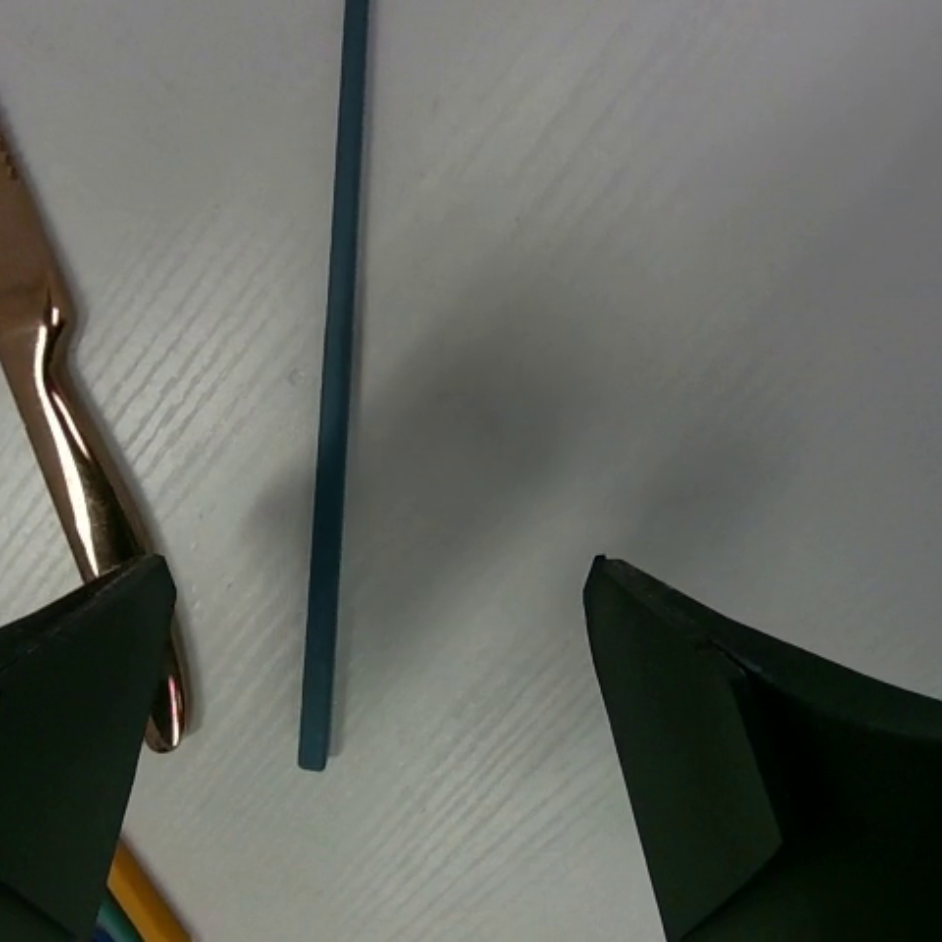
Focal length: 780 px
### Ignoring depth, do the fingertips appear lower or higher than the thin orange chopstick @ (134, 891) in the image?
Higher.

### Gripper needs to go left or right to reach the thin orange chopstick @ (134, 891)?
Left.

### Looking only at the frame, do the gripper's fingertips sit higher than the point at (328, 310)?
No.

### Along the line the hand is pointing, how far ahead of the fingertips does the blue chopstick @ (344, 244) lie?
5.3cm.

